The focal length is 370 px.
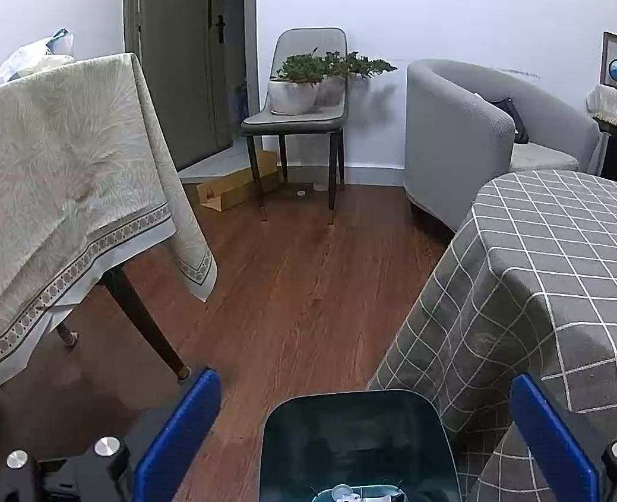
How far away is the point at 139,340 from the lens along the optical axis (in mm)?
974

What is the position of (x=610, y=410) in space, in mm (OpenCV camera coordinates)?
(197, 106, 162)

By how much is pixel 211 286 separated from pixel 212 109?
2.326 metres

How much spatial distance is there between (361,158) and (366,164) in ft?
0.139

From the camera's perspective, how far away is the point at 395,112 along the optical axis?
1.674 metres

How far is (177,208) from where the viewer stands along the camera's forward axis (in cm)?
55.7

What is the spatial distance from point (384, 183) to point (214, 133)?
1494mm

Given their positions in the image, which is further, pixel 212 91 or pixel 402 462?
pixel 212 91

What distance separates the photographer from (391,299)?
1.055 metres

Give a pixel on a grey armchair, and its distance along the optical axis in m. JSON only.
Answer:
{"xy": [460, 142], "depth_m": 1.034}

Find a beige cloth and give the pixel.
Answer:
[10, 195]

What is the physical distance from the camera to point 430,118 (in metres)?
1.149

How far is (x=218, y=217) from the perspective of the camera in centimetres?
165.8

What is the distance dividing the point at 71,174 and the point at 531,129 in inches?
62.84

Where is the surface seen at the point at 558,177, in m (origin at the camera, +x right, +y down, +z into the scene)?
(0.376, -0.118, 0.455)

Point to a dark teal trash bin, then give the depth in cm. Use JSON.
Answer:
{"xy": [359, 469], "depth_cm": 54.9}

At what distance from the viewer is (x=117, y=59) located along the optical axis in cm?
40.4

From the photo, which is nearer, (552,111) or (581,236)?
(581,236)

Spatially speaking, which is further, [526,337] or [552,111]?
[552,111]

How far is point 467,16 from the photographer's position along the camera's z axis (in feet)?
4.383
